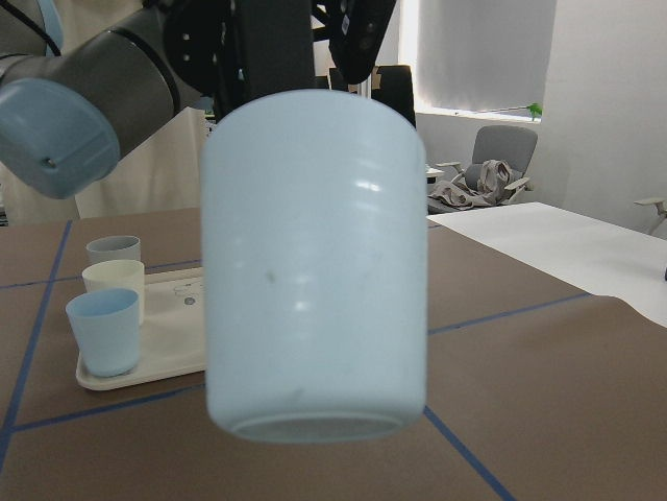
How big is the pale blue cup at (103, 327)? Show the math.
Physical size ~ 10.2 cm
Endpoints: (101, 290), (107, 376)
Apparent size = sqrt((107 - 101)**2 + (376 - 290)**2) = 86 px
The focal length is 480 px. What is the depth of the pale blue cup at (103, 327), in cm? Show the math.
Distance from the camera = focal length * physical size / apparent size = 480 * 10.2 / 86 = 56.9 cm
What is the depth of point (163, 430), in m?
0.475
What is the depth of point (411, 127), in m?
0.179
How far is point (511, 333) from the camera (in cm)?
65.2
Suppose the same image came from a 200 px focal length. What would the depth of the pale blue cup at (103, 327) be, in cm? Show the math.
Distance from the camera = focal length * physical size / apparent size = 200 * 10.2 / 86 = 23.7 cm
